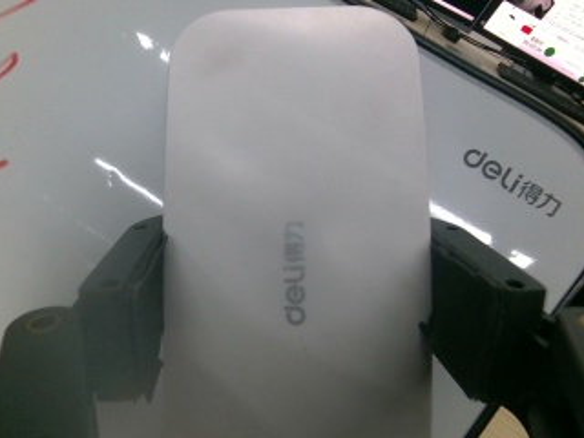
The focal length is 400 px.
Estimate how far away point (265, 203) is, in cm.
9.0
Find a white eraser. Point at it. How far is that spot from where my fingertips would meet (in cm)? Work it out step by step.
Where the fingertips would meet: pixel (286, 241), depth ≈ 11.2 cm
White eraser: pixel (296, 216), depth ≈ 8.9 cm
Forward = object depth - fingertip depth = 8.9 - 11.2 = -2.3 cm
Right of the fingertips ≈ 0.1 cm
Down from the fingertips ≈ -0.7 cm
Total distance = √(forward² + right² + down²) = √((-2.3)² + 0.1² + (-0.7)²) = 2.4 cm
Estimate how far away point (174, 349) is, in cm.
8.8
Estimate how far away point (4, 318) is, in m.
0.131
